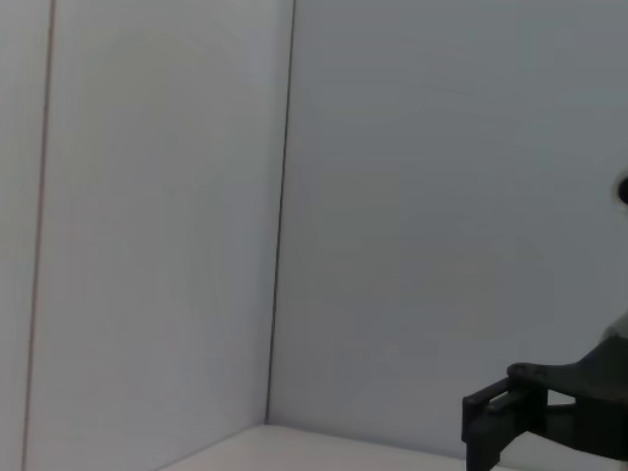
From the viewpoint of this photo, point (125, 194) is 59.8 centimetres away.
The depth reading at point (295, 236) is 83.6 centimetres.
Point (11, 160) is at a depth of 49.2 centimetres.
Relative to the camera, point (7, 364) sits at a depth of 49.7 centimetres.
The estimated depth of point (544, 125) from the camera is 74.6 centimetres.
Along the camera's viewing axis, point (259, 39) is 78.6 centimetres out.
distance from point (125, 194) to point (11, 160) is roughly 11.7 centimetres
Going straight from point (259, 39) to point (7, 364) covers 43.7 centimetres.
